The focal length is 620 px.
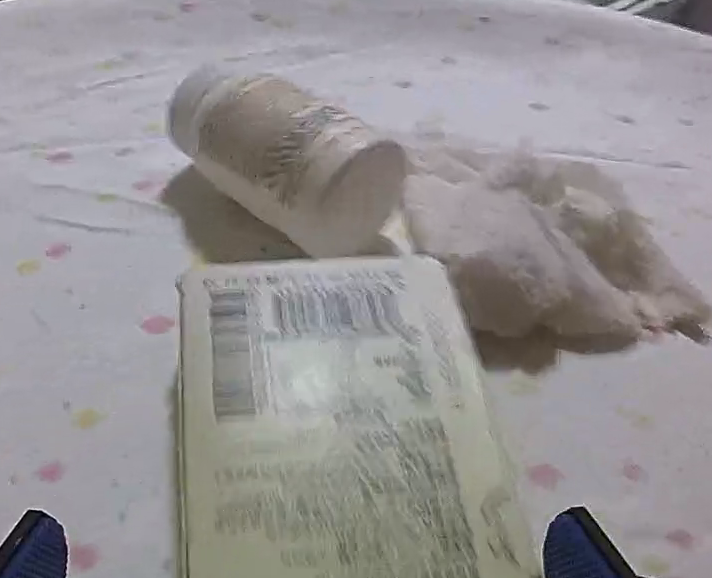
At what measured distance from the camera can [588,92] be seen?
1.044ft

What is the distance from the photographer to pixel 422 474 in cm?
12.7

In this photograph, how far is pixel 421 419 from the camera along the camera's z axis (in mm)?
136

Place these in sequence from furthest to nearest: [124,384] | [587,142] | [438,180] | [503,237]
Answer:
[587,142] → [438,180] → [503,237] → [124,384]

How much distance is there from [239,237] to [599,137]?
0.625ft

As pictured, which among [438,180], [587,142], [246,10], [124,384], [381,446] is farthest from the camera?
[246,10]

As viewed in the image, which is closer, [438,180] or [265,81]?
[265,81]

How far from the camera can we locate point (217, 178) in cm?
20.2

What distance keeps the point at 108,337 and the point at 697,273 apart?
0.754 feet

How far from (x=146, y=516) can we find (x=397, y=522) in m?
0.070

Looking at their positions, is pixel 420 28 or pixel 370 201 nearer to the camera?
pixel 370 201

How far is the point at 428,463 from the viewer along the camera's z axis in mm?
129

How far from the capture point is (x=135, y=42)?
0.303 meters

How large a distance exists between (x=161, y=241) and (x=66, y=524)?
0.107 metres

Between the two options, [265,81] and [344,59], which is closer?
[265,81]

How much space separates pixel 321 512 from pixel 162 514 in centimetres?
5.4

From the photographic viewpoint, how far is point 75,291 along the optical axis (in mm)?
193

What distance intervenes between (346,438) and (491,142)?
0.612 feet

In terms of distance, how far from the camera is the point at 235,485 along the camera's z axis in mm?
120

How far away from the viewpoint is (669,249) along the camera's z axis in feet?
0.788

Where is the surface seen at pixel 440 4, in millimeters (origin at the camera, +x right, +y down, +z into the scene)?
(53, -171, 339)

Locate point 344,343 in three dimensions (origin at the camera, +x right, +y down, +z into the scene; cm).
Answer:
(-0.3, 1.3, 14.8)

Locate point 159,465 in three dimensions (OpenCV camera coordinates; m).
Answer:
(-0.053, 0.048, 0.156)
